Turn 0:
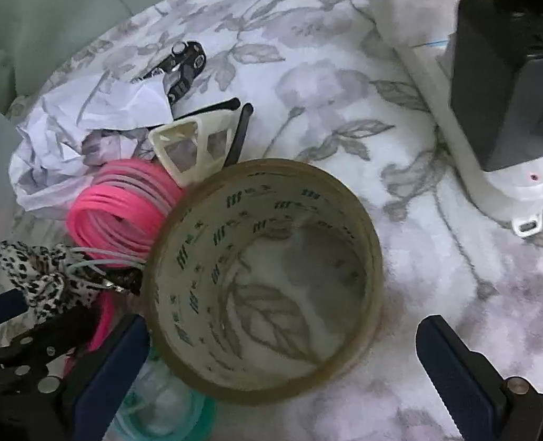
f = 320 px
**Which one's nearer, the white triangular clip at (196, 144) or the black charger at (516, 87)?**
The black charger

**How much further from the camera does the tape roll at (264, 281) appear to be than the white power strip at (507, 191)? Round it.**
0.04 m

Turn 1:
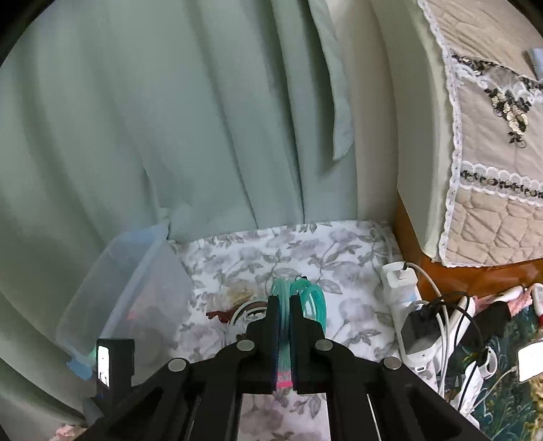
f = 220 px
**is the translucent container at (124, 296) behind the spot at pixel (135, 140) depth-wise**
No

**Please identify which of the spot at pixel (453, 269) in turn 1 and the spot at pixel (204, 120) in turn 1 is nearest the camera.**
The spot at pixel (453, 269) in turn 1

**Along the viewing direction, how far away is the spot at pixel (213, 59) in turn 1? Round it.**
0.29 m

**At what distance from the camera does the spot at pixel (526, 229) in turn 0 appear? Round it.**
0.12 m

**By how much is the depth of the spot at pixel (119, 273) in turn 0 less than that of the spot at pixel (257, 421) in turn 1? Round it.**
0.06 m

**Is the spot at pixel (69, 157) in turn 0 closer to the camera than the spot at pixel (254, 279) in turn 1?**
Yes

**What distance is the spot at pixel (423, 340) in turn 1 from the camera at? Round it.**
0.18 m

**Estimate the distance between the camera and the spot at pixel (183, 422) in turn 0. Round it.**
0.12 m

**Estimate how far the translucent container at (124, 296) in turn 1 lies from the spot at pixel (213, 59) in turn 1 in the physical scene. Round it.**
0.40 m

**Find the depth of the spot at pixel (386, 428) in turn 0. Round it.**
0.11 m

